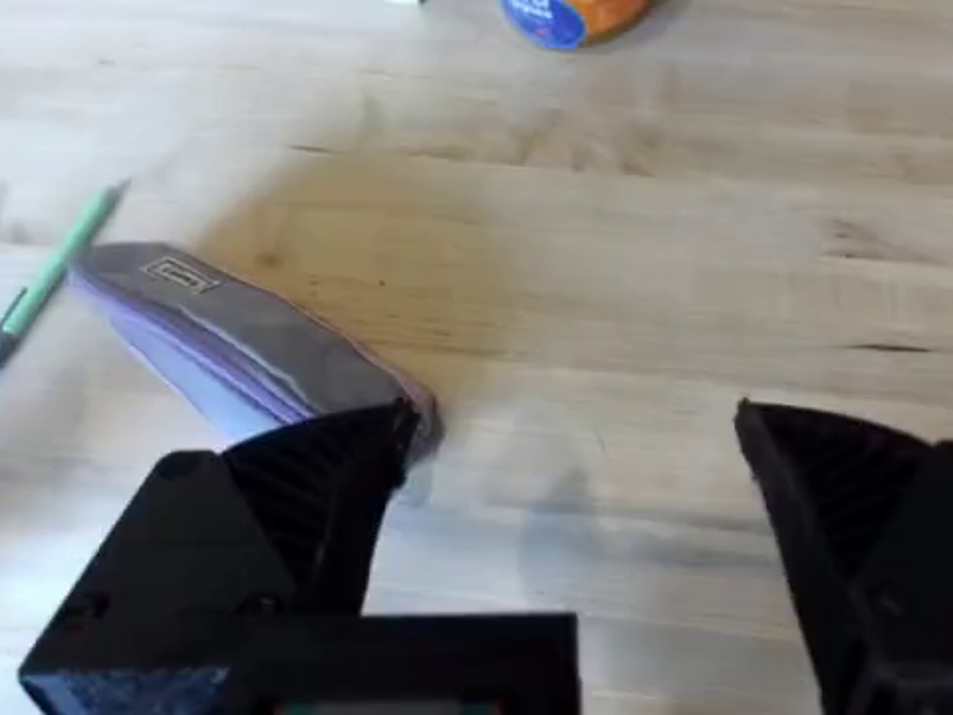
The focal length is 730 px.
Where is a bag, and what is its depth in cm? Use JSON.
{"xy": [253, 348], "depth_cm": 36.3}
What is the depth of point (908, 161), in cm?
47.6
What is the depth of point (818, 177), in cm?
47.6
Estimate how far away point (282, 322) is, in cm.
39.9
